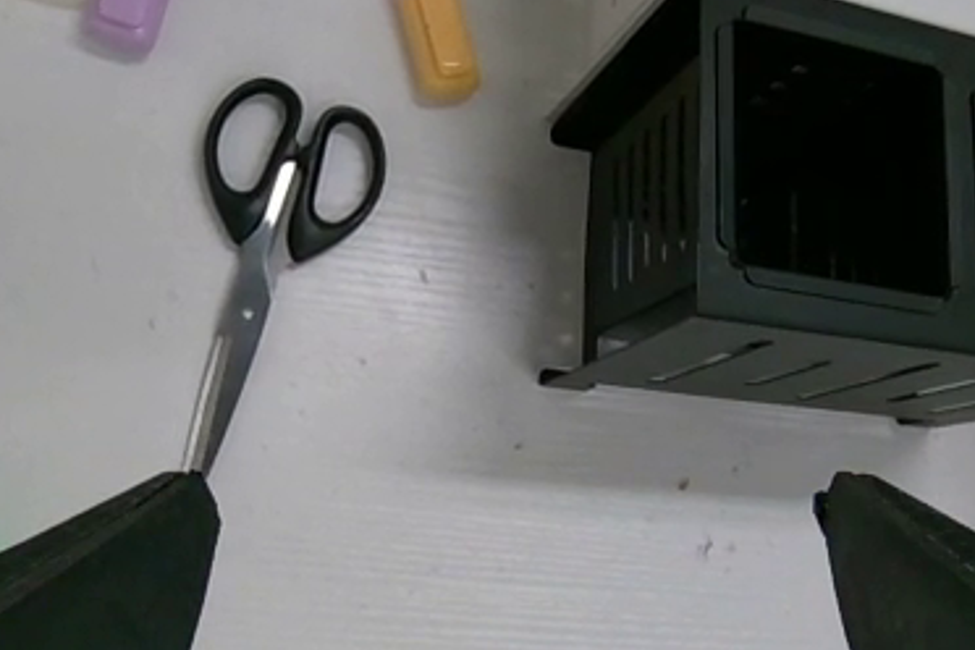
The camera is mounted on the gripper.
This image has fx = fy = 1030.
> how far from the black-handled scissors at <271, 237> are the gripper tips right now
Roughly 0.245 m.
